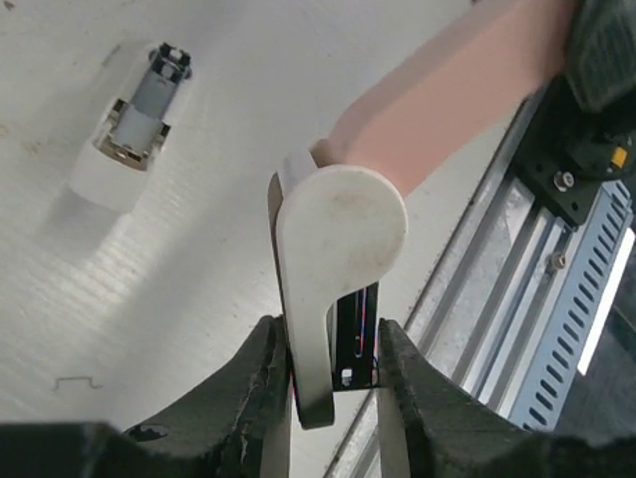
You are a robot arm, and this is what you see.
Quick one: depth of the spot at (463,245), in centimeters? Approximately 32cm.
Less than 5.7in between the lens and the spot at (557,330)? Nope.
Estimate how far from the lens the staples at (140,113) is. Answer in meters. Approximately 0.23m.
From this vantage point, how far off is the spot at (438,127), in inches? Approximately 4in.
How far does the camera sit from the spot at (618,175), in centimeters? Approximately 37cm.
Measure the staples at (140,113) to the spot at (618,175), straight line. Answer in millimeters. Approximately 310mm.
